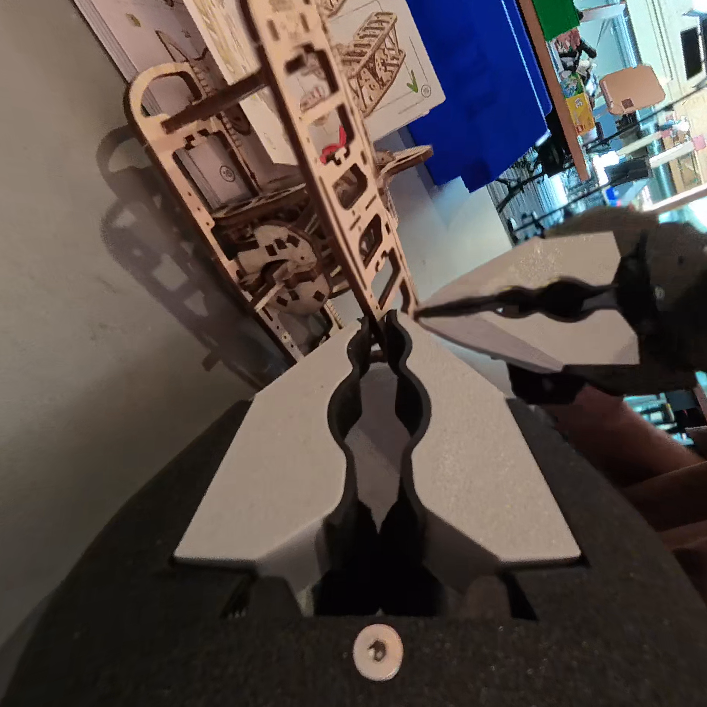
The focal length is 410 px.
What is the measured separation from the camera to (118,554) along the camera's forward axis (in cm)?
6.6

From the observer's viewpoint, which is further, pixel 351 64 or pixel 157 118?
pixel 351 64

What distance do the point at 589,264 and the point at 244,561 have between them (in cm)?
18.3

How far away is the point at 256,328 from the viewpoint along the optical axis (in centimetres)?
16.6

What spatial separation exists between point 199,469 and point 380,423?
13.9 cm

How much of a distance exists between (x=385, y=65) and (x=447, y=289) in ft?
0.48

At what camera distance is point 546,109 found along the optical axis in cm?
47.2

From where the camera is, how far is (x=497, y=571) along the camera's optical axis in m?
0.06

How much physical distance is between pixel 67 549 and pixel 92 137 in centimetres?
12.0

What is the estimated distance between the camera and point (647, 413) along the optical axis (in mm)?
2324

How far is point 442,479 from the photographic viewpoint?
75 mm

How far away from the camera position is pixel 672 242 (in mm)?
188

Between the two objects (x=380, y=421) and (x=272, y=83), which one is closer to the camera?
(x=272, y=83)

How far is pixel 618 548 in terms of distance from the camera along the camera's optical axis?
0.201 feet

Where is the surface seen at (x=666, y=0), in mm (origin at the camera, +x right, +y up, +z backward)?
(3488, 3891, -4417)

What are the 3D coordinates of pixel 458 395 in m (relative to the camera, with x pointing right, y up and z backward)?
(0.026, -0.010, -0.096)

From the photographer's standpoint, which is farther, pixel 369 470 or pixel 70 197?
pixel 369 470
